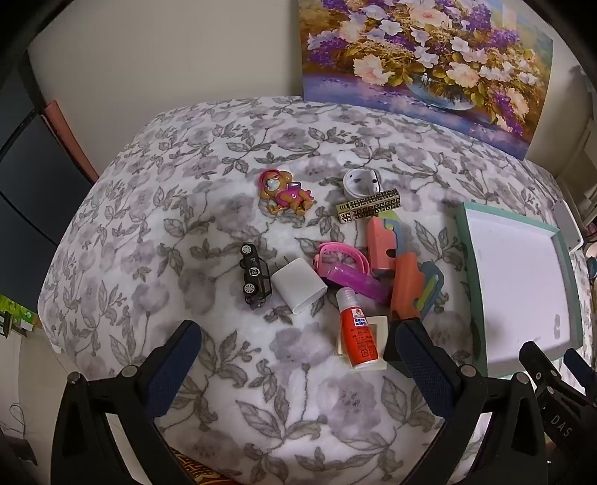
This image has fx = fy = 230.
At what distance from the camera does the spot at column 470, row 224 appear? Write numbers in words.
Twenty-six centimetres.
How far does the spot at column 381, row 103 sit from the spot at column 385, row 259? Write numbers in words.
Thirty-nine centimetres.
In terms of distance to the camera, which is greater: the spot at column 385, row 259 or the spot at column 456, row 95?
The spot at column 456, row 95.
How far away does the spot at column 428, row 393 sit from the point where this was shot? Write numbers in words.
Seven centimetres.
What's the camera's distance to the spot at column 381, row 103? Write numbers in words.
Forty centimetres.
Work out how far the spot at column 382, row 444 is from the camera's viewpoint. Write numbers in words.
Sixteen centimetres.
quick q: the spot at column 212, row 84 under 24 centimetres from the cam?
No.
